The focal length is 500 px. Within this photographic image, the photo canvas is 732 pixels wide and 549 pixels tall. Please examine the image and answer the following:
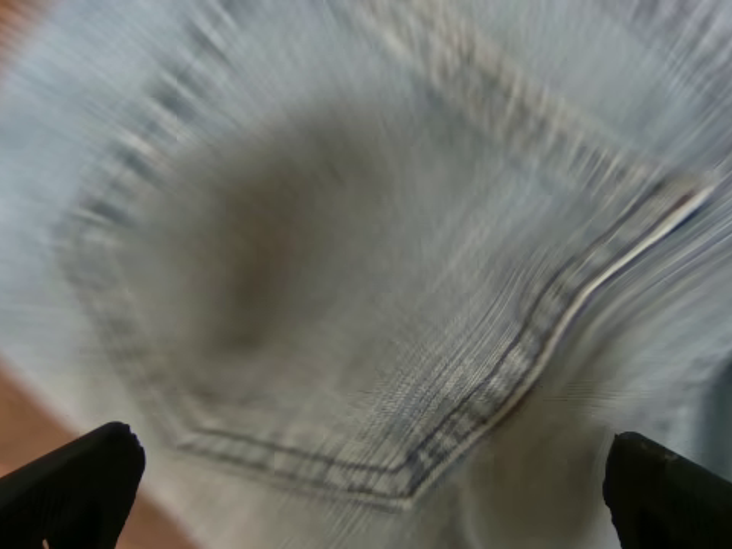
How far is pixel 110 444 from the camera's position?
0.086m

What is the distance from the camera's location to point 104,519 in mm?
86

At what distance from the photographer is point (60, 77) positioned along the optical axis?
0.171 metres

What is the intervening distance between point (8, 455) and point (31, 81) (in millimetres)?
129

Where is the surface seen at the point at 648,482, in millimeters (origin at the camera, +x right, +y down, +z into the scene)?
(47, 35, 81)

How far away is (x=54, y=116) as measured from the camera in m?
0.172

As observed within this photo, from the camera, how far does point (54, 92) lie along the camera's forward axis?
0.563 feet

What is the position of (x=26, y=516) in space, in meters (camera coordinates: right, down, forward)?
(-0.046, 0.033, 0.067)

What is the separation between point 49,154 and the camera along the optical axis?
172 mm

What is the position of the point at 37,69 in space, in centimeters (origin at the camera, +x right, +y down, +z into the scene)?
(-11.5, -7.2, 17.3)

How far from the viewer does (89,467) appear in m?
0.080

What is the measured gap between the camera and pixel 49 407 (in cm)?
16.8

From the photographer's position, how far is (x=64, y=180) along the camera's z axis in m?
0.171
